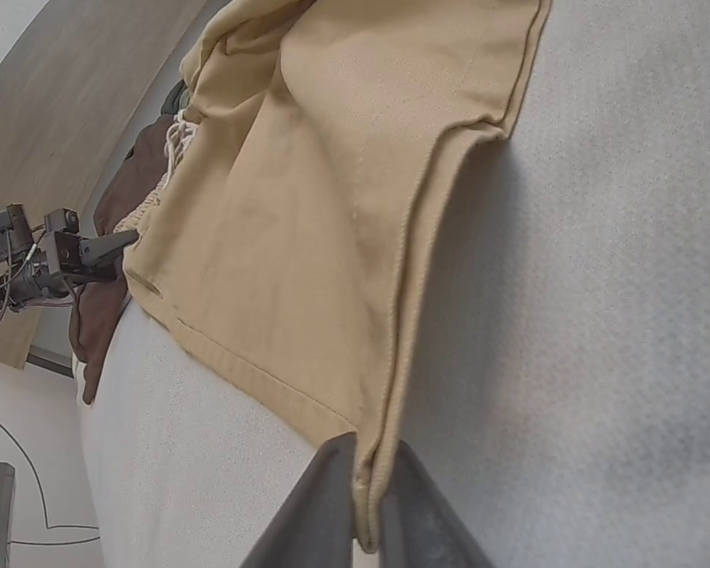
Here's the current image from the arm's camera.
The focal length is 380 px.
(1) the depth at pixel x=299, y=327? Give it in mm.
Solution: roughly 135 mm
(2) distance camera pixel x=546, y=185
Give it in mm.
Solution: roughly 83 mm
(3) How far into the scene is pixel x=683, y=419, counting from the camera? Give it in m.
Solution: roughly 0.050 m
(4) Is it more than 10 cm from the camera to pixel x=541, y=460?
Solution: no
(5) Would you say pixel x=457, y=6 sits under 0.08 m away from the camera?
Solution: no
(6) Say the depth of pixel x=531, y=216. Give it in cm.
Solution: roughly 8.4 cm
